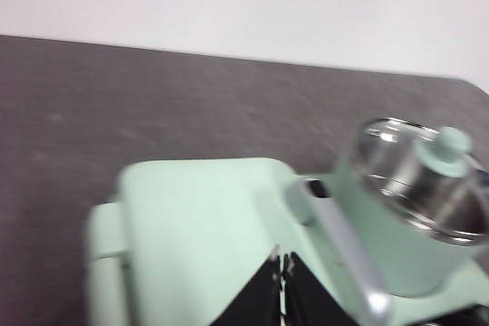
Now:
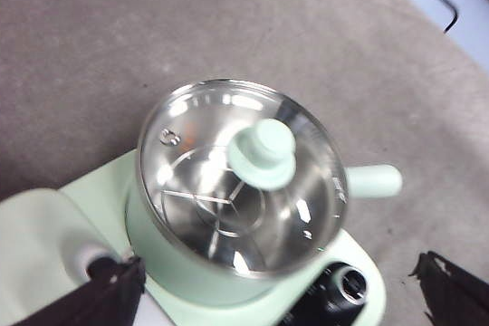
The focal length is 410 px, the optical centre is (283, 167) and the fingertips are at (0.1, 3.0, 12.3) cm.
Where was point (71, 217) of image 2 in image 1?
[290, 175]
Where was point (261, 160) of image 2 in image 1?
[442, 152]
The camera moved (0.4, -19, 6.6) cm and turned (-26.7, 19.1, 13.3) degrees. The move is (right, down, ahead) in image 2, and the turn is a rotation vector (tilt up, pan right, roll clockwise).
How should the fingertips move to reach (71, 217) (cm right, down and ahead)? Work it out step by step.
In image 1: (290, 175)
Lens distortion: small
Corrected for the turn = (290, 175) rotated by (26.7, -19.1, -13.3) degrees = (117, -19)
Parallax in y = -19 - 217 = -236 px
Pixels from centre = -19 - 167 = -186 px
Depth = (focal length * move down - pixels from centre * move ahead) / parallax = (410 * (-19) - (-186) * 6.6) / (-236) = (-7790 - (-1227.6)) / (-236) = -6562.4 / (-236) = 27.8 cm
Right of the camera: about -14.2 cm
Down from the camera: about 3.4 cm
From the fingertips = (right, down, depth) - fingertips = (-14.2, 3.4, 27.8) - (0.1, 3.0, 12.3) = (-14.3, 0.4, 15.5) cm
Would closing now pinch that exact spot? no
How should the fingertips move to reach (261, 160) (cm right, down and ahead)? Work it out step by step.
In image 1: (442, 152)
Lens distortion: small
Corrected for the turn = (442, 152) rotated by (26.7, -19.1, -13.3) degrees = (277, -75)
Parallax in y = -75 - 160 = -235 px
Pixels from centre = -75 - 167 = -242 px
Depth = (focal length * move down - pixels from centre * move ahead) / parallax = (410 * (-19) - (-242) * 6.6) / (-235) = (-7790 - (-1597.2)) / (-235) = -6192.8 / (-235) = 26.4 cm
Right of the camera = (x - centre x) * depth / focal length = (261 - 283) * 26.4 / 410 = -1.4 cm
Down from the camera = (y - centre y) * depth / focal length = (160 - 167) * 26.4 / 410 = -0.5 cm
From the fingertips = (right, down, depth) - fingertips = (-1.4, -0.5, 26.4) - (0.1, 3.0, 12.3) = (-1.5, -3.5, 14.1) cm
Would closing now pinch that exact spot? no
